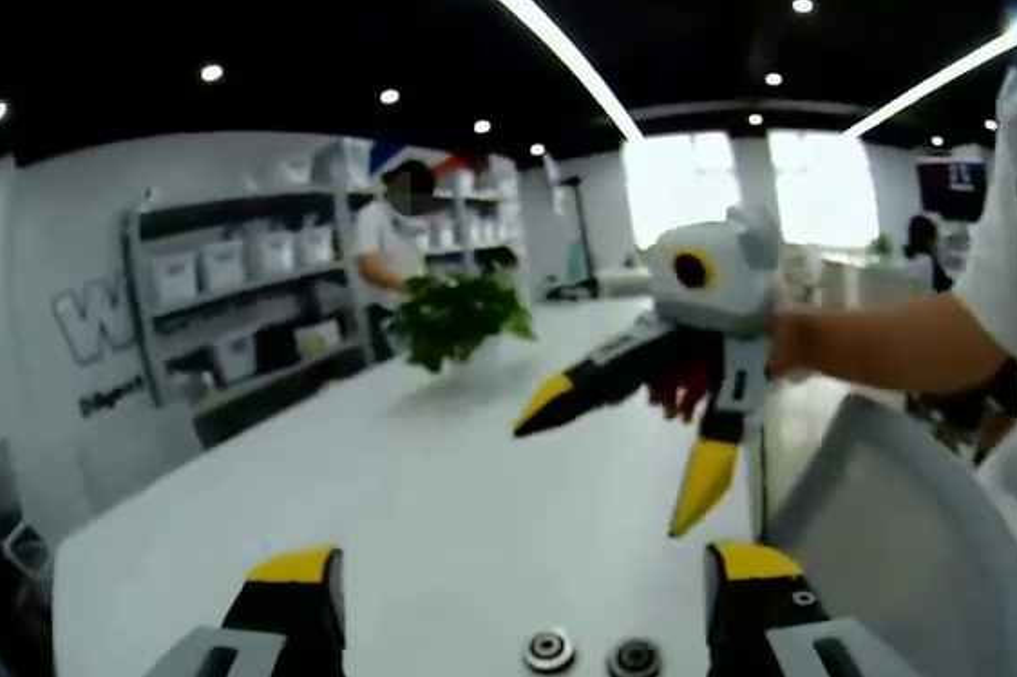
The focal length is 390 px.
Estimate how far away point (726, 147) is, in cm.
383.7
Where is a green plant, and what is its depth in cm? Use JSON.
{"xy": [449, 314], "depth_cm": 85.2}
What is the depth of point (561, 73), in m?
3.132
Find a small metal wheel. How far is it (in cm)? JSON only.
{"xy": [634, 663], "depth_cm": 22.1}
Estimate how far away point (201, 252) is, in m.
1.456
